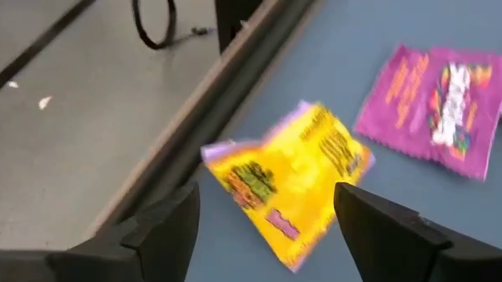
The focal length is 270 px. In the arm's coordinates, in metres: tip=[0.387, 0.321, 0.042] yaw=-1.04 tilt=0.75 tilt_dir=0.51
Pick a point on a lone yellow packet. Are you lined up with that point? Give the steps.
Lone yellow packet: at (291, 176)
Where the gripper would land if lowered straight down: (264, 210)
Error right in the picture ≈ 0.014 m
Error up in the picture ≈ 0.016 m
Picture right, in the arm's axes = (cos(yaw), sin(yaw)) = (cos(-1.04), sin(-1.04)) = (0.506, -0.862)
Picture up, in the arm's axes = (-sin(yaw), cos(yaw)) = (0.862, 0.506)
Move = error right × picture right + error up × picture up = 0.014 × (0.506, -0.862) + 0.016 × (0.862, 0.506) = (0.021, -0.004) m
Goal = tip + move = (0.387, 0.321) + (0.021, -0.004) = (0.408, 0.317) m
Length of the move = √(0.021² + (-0.004)²) = 0.021 m
Lined up (within 0.02 m)? 0.021 ≥ 0.02, so no
